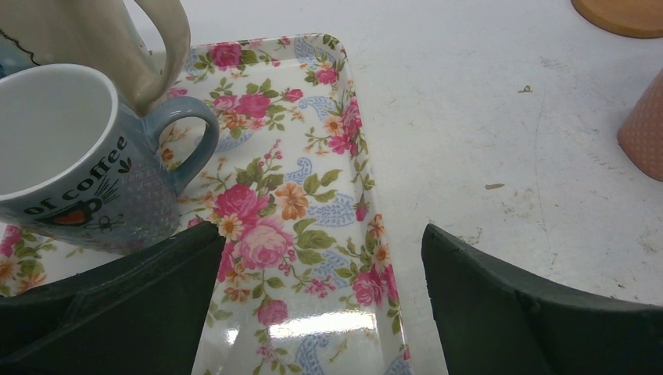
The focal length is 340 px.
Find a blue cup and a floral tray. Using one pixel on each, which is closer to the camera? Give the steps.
Blue cup: pixel (91, 191), depth ≈ 12.9 cm
Floral tray: pixel (305, 312), depth ≈ 17.9 cm
Depths: 12.9 < 17.9
Answer: blue cup
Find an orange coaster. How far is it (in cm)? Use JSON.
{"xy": [627, 17], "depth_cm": 27.8}
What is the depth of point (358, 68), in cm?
26.8
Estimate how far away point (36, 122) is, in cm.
15.1
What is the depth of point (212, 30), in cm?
29.5
